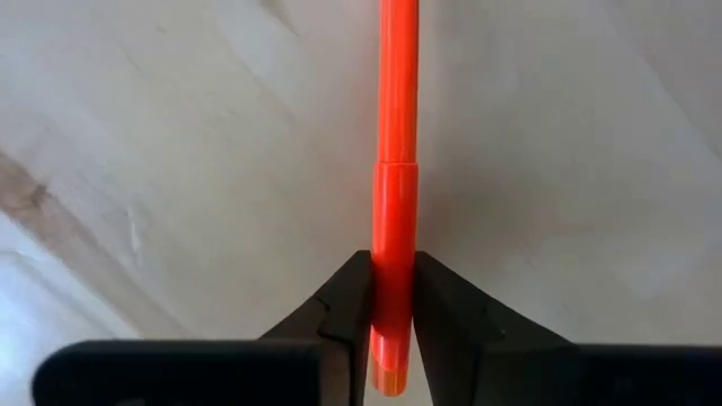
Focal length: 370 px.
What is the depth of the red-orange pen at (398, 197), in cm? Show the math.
Actual size ≈ 1.1 cm
Edges: (373, 197), (416, 198)
Size in pixels = √((416 − 373)² + (198 − 197)²) = 43 px
Distance = focal length × actual size ÷ size in pixels = 370 × 1.1 ÷ 43 = 9.5 cm
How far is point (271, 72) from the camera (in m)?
0.11
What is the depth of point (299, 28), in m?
0.10
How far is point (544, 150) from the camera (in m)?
0.11
